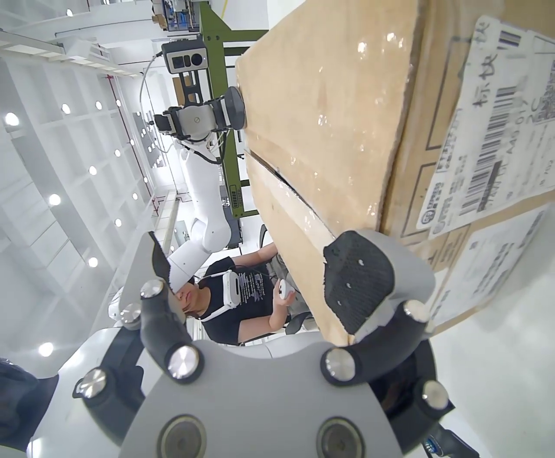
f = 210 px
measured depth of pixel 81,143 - 185.8 inches.
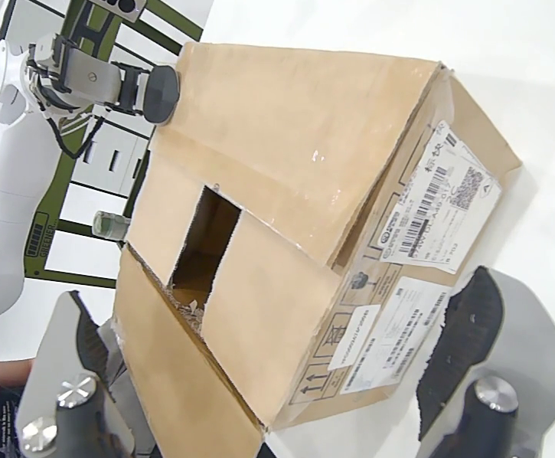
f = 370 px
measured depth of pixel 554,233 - 10.5 inches.
